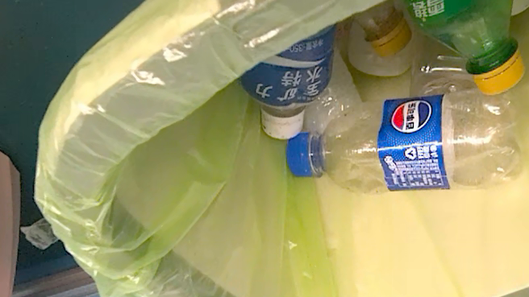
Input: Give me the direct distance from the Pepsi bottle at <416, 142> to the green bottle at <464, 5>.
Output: 3.3 in
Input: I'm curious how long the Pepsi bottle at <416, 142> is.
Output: 5.9 in
